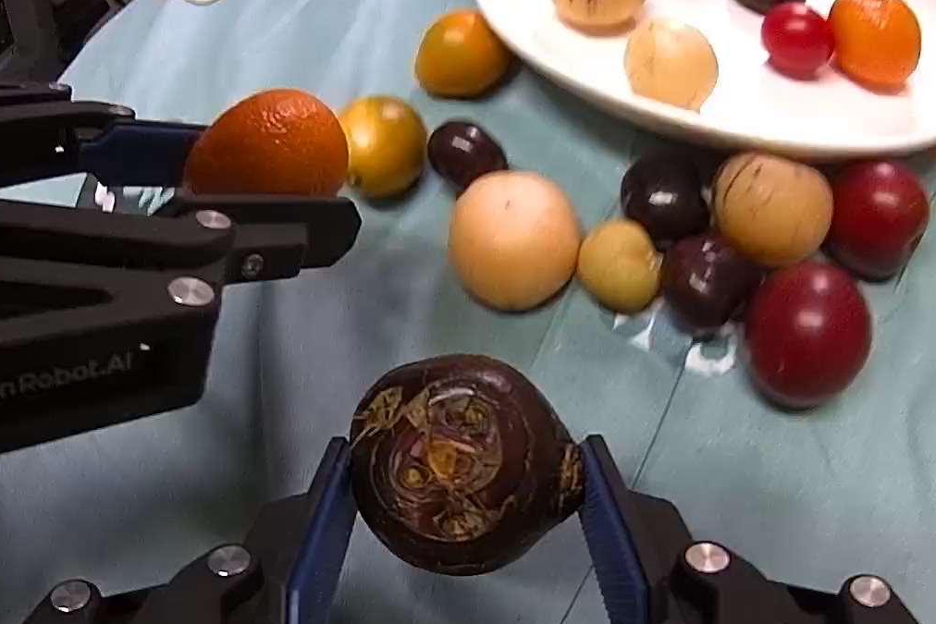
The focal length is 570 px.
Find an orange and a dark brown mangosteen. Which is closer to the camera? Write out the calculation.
Orange: at (271, 143), depth ≈ 12.4 cm
Dark brown mangosteen: at (462, 464), depth ≈ 10.1 cm
Depths: 10.1 < 12.4
Answer: dark brown mangosteen
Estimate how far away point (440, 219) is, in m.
0.210
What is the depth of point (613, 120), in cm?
21.7
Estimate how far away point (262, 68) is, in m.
0.285
